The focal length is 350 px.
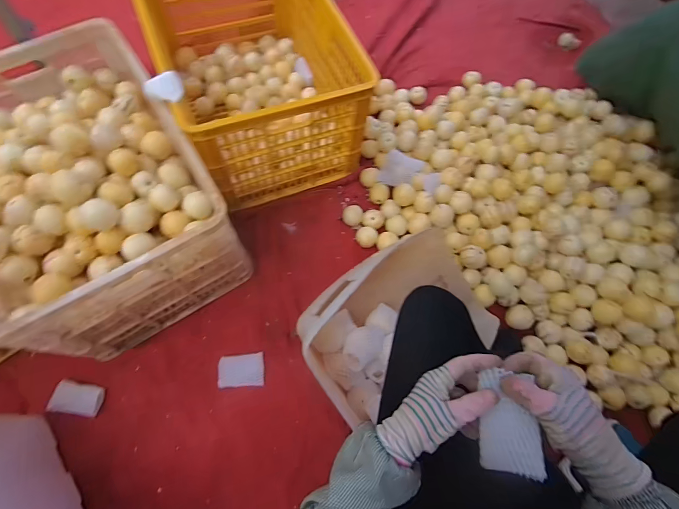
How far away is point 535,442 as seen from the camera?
349mm

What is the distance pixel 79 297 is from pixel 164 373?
329 millimetres

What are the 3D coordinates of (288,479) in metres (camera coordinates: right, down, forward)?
(-0.110, 0.484, 0.742)

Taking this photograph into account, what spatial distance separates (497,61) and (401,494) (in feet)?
4.75

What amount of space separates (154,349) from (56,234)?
32.4cm

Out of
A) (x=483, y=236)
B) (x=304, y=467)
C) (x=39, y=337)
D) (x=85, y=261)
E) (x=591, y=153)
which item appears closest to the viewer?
(x=39, y=337)

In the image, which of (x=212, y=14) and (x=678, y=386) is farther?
(x=212, y=14)

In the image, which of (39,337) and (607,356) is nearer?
(39,337)

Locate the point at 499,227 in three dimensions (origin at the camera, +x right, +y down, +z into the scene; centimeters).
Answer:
(42.2, -7.2, 91.1)

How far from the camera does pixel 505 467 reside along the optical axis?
1.140 feet

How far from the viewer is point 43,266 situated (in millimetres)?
646

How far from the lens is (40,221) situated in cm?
63.7

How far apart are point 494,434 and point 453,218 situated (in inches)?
25.36

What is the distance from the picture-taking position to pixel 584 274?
0.86m

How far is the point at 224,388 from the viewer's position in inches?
31.46

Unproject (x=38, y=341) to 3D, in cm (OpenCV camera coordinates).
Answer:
(-50.9, 14.7, 58.4)

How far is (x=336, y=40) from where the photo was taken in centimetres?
83.8

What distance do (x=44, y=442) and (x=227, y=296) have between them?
477mm

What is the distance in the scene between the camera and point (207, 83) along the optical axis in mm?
1093

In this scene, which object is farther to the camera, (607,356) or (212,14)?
(212,14)

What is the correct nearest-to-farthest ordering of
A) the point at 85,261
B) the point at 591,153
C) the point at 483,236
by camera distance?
the point at 85,261 → the point at 483,236 → the point at 591,153

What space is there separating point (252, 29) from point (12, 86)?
674 millimetres

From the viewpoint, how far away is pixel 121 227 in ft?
2.09
